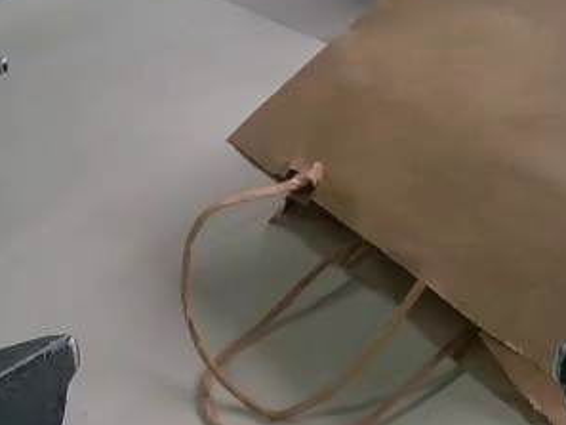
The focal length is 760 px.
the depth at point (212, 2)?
559 millimetres
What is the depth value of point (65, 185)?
417 millimetres
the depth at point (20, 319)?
345 millimetres
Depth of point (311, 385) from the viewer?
285 millimetres
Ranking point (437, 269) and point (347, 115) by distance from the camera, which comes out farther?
point (347, 115)
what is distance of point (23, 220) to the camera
403 millimetres
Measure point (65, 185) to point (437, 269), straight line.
229 millimetres
